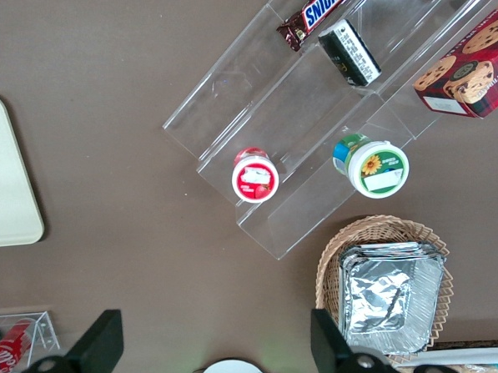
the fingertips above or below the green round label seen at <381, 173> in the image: below
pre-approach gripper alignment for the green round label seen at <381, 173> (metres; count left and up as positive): [-0.147, 0.060]
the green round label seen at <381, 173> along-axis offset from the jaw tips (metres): 0.164
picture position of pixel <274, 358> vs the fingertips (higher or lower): lower
